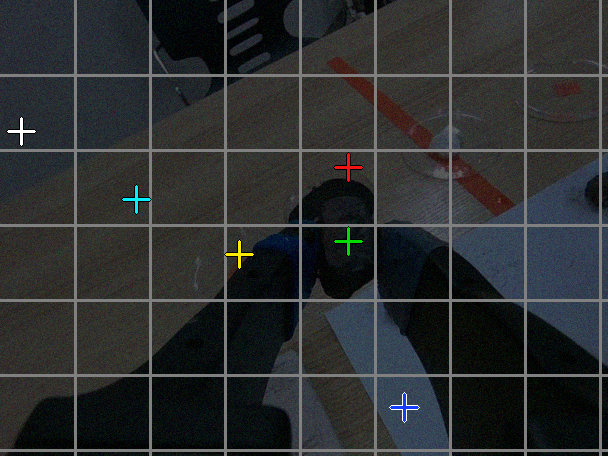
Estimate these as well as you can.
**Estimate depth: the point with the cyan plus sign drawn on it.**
It's 44.0 cm away.

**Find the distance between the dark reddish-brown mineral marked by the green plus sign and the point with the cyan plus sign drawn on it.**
Best guess: 37.5 cm.

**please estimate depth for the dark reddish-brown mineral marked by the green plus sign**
Depth: 13.8 cm.

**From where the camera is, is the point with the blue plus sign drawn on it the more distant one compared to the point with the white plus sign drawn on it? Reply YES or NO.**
NO

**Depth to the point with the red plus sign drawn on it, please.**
38.3 cm, roughly.

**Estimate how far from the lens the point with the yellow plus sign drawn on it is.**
The camera is 35.4 cm from the point with the yellow plus sign drawn on it.

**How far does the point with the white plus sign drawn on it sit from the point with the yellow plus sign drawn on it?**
Approximately 86.0 cm.

